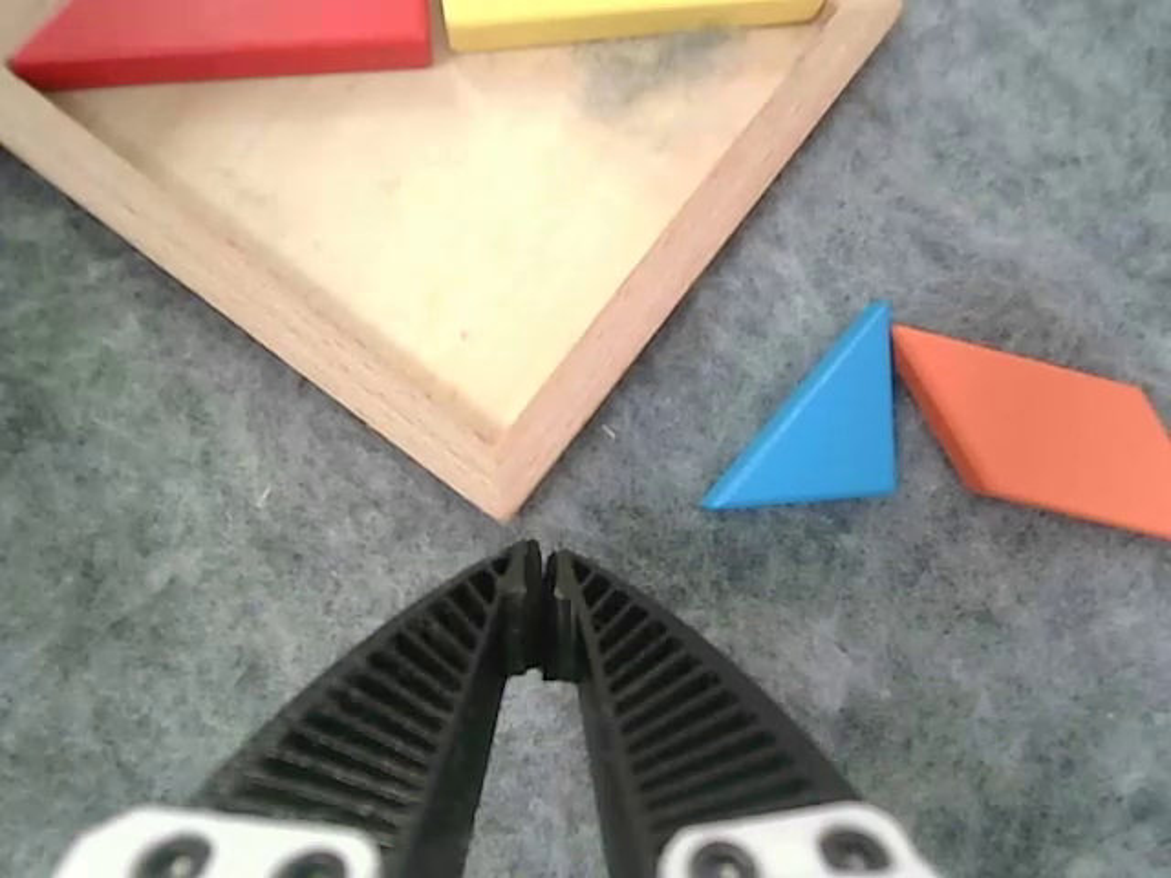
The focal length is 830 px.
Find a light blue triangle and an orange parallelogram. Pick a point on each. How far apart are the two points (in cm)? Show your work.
Light blue triangle: pixel (822, 438), depth ≈ 14.8 cm
Orange parallelogram: pixel (1034, 430), depth ≈ 15.0 cm
Difference in the image plane ≈ 3.9 cm
Depth difference = 15.0 − 14.8 = 0.2 cm
Total distance = √(difference in the image plane² + depth difference²) = √(3.9² + 0.2²) = 3.9 cm
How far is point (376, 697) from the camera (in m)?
0.095
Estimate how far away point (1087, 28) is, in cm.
16.8
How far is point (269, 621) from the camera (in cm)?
14.6
